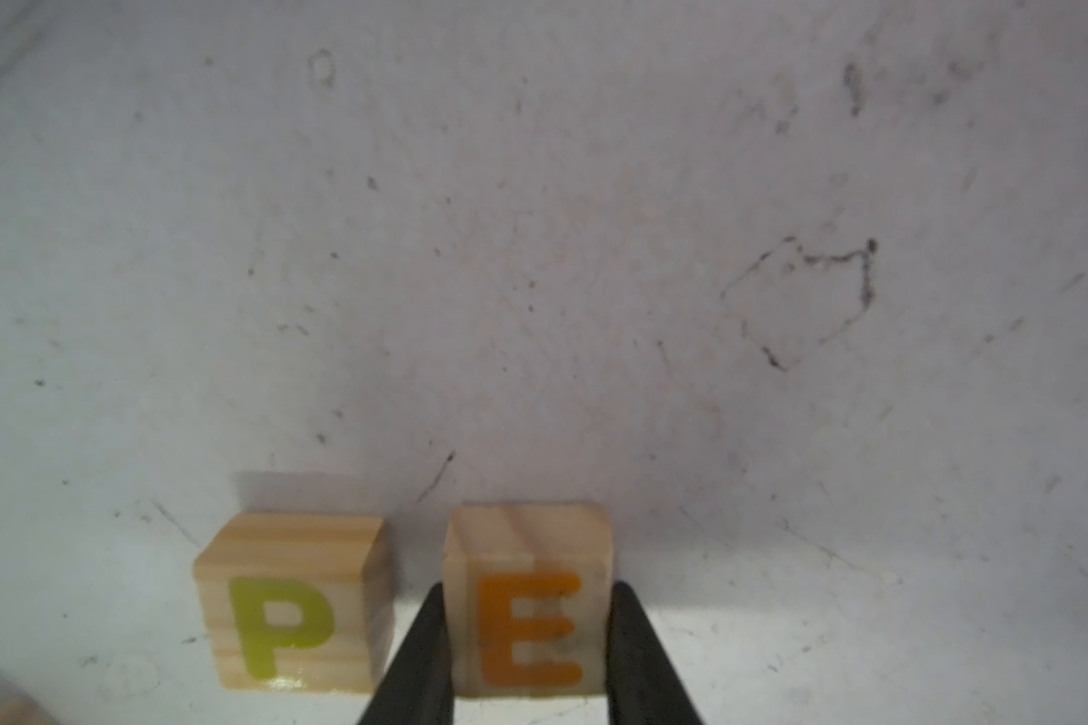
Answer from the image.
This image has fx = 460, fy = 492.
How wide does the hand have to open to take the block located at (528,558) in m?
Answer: 0.029m.
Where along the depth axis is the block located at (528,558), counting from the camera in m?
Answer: 0.080m.
